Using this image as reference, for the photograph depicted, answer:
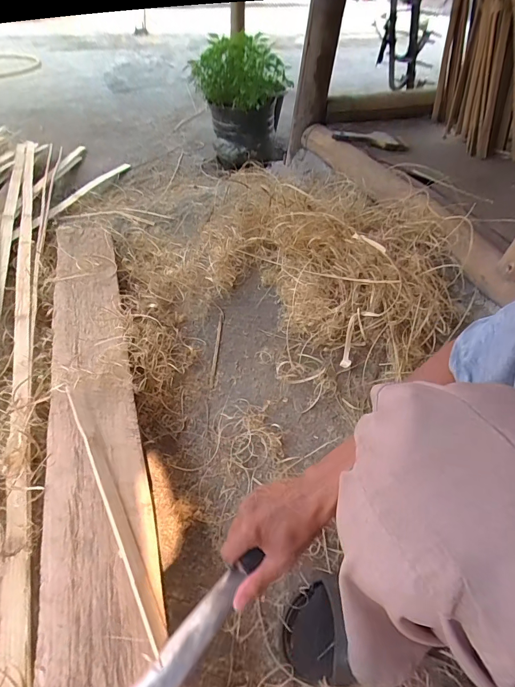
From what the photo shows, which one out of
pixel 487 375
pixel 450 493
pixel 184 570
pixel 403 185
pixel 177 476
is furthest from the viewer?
pixel 403 185

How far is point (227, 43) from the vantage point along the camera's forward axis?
113.1cm

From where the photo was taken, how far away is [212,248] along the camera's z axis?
88.5 cm

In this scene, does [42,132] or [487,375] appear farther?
[42,132]

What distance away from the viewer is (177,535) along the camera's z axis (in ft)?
1.77

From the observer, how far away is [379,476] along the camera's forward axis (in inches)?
6.56

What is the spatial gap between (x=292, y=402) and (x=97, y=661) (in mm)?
451

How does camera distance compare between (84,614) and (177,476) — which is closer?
(84,614)

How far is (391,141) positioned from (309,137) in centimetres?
23.4

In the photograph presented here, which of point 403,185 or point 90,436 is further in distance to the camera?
point 403,185

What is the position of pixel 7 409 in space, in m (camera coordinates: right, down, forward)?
(-0.388, 0.102, 0.580)

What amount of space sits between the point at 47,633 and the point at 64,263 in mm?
664

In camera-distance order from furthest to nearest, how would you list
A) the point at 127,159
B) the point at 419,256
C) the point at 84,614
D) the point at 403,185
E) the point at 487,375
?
the point at 127,159, the point at 403,185, the point at 419,256, the point at 84,614, the point at 487,375

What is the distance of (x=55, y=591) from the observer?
15.84 inches

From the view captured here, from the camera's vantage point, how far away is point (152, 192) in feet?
3.98

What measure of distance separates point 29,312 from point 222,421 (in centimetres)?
44.6

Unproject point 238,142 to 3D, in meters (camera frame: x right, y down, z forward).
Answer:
(-0.064, -0.677, 1.258)

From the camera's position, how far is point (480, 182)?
0.94 m

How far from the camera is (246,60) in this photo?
1.18 metres

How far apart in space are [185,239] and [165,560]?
0.75 meters

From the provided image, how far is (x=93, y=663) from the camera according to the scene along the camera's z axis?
36.4 cm

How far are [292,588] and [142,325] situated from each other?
0.49 metres

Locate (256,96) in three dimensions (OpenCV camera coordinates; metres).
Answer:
(-0.002, -0.739, 1.120)
